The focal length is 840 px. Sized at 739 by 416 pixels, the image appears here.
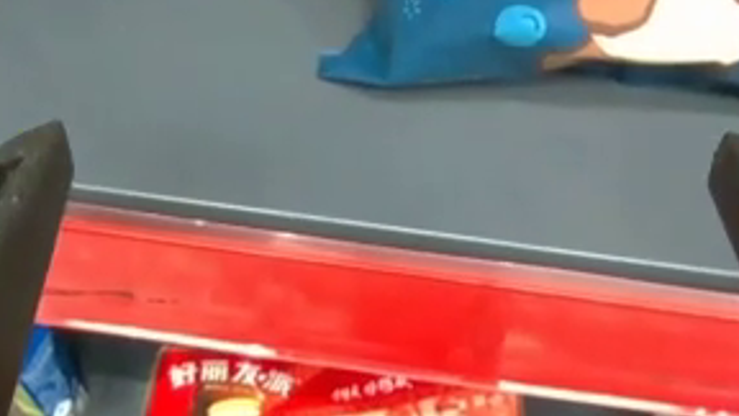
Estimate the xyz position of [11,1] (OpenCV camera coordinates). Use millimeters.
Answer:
(-136, -78, 307)

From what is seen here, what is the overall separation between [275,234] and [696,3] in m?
0.141

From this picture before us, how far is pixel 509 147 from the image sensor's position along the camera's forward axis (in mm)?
277

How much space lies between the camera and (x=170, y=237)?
0.255 meters

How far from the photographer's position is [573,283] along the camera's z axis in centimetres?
25.1

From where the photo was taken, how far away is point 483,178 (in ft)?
0.885

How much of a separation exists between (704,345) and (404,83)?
0.122 meters

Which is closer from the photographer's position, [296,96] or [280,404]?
[296,96]

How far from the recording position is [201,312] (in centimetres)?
26.6

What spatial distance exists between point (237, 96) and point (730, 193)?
0.637 feet

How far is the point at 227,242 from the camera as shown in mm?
255

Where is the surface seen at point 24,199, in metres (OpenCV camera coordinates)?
(-0.043, -0.001, 0.102)

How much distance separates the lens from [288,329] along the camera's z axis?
0.872ft

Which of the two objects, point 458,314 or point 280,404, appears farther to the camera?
point 280,404

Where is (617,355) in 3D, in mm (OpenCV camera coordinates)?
(74, 45, 261)

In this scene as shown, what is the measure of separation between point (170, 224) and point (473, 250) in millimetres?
93

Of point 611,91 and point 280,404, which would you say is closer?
point 611,91

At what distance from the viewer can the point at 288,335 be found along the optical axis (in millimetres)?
267

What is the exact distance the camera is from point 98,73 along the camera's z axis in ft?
0.947

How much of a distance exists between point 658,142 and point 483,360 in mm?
93

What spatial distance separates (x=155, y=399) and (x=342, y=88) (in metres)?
0.325
